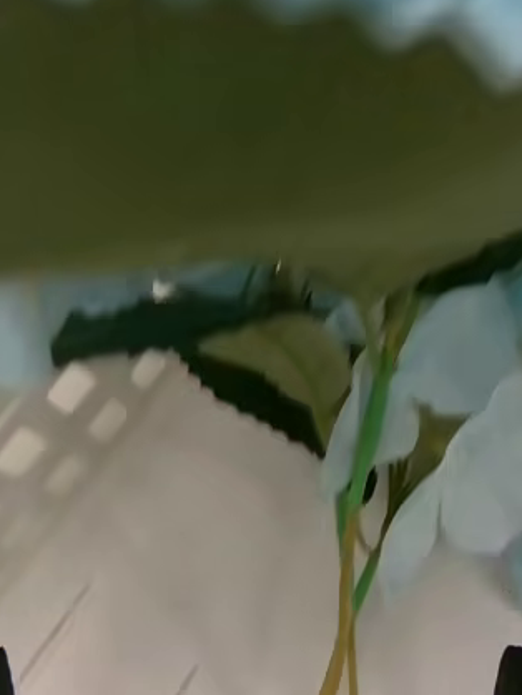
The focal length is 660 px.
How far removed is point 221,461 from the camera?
26.9 cm

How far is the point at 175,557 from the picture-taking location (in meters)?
0.257

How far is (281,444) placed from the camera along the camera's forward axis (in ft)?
0.889

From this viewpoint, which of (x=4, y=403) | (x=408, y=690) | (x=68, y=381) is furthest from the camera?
(x=408, y=690)

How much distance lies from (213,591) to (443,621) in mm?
89

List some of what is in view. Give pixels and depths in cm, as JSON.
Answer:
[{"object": "box", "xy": [177, 544], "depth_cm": 25.8}]

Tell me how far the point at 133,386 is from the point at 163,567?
0.072 m

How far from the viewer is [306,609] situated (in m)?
0.251

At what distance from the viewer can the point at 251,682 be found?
0.243 m

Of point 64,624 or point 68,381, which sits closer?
point 68,381

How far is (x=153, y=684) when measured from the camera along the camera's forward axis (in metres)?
0.243

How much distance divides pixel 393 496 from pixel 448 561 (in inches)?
1.29

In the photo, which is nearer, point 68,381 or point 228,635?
point 68,381

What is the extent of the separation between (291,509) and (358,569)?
35 mm

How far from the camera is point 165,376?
27.3cm

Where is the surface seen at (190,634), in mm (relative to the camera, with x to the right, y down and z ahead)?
(-27, 110, 248)

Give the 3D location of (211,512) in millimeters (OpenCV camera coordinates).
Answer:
(-20, 67, 262)

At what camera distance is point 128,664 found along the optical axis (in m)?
0.245
